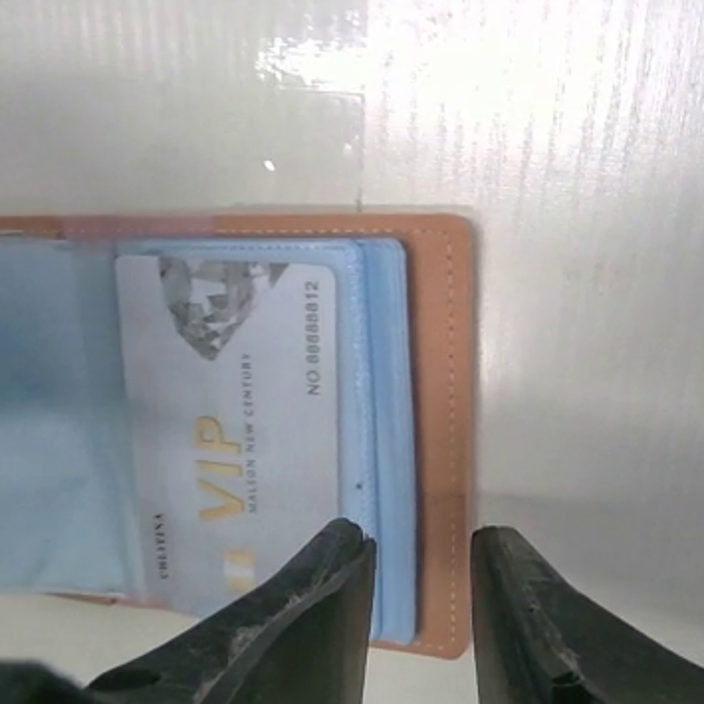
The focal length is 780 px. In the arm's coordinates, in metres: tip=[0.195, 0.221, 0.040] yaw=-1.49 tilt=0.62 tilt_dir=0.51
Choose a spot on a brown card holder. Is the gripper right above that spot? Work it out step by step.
Brown card holder: pixel (435, 240)
Where the gripper would land: (462, 485)
Error right in the image ≈ -0.007 m
Error up in the image ≈ 0.054 m
Image right, in the arm's axes = (cos(yaw), sin(yaw)) = (cos(-1.49), sin(-1.49)) = (0.081, -0.997)
Image up, in the arm's axes = (-sin(yaw), cos(yaw)) = (0.997, 0.081)
Move = error right · image right + error up · image up = -0.007 · (0.081, -0.997) + 0.054 · (0.997, 0.081) = (0.053, 0.011) m
Goal = tip + move = (0.195, 0.221) + (0.053, 0.011) = (0.248, 0.232) m
Length of the move = √(0.053² + 0.011²) = 0.054 m
Lined up (within 0.02 m)? 0.054 ≥ 0.02, so no
